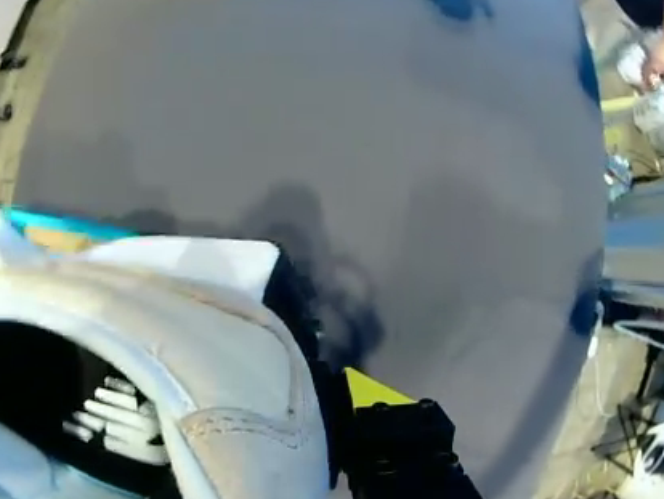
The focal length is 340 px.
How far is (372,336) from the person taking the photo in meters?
0.412

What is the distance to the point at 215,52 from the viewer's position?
0.377 metres

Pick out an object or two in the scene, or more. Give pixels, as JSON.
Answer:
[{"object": "white shoe", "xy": [215, 387]}]

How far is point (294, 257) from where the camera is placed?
0.396 meters

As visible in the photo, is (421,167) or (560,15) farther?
(560,15)

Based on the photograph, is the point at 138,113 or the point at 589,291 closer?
the point at 138,113

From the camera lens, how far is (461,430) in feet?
1.425

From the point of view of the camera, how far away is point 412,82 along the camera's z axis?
0.412 m

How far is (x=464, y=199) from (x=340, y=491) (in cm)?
45.5

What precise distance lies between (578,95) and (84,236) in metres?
0.829

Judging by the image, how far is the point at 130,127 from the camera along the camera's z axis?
36.6cm

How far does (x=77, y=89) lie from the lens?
1.150 ft

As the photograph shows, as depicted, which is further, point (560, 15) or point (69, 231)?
point (560, 15)

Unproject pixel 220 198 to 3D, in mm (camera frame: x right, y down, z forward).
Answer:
(-132, -61, 384)

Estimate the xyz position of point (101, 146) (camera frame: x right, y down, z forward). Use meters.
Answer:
(-0.305, -0.136, 0.360)

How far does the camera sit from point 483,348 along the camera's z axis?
0.434 meters

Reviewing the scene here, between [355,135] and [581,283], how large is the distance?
17.48 inches

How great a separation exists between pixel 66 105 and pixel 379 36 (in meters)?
0.468
